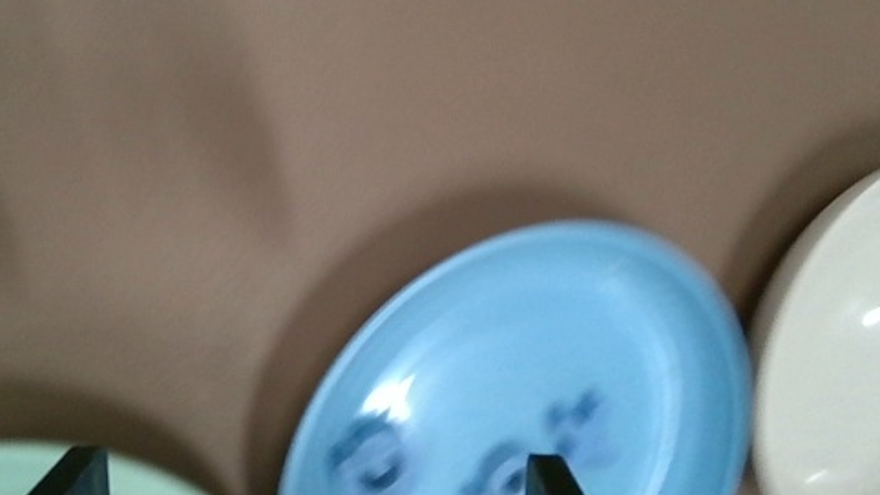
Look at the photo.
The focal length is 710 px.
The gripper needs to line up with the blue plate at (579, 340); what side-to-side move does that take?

Maybe 3.7 inches right.

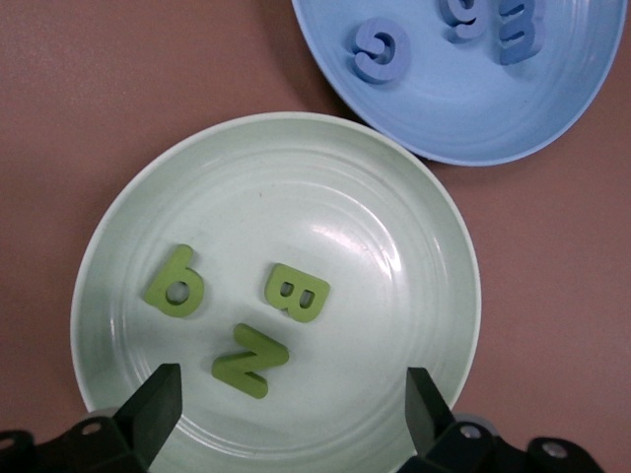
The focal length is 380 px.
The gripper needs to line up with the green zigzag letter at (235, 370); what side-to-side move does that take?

Maybe 1.2 inches left.

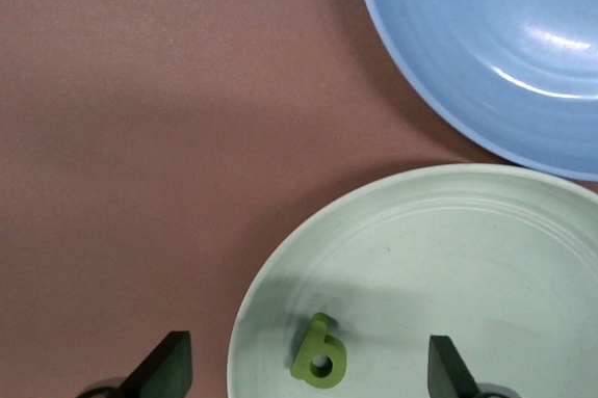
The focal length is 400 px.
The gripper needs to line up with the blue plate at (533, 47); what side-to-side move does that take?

Maybe 3.5 inches right.

